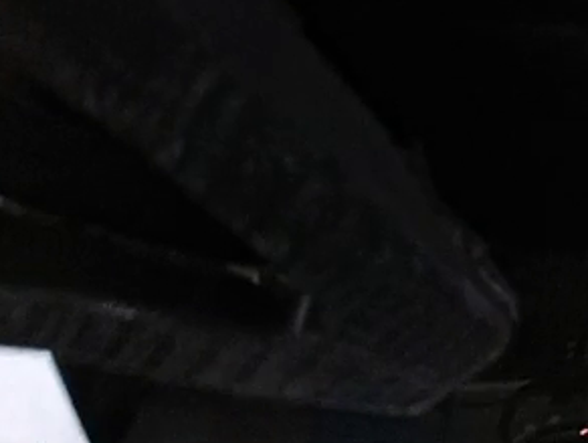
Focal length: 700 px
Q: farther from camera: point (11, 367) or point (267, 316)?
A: point (11, 367)
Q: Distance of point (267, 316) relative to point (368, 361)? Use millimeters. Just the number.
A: 11
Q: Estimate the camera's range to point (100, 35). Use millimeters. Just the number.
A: 40
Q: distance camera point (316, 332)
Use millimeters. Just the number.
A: 62
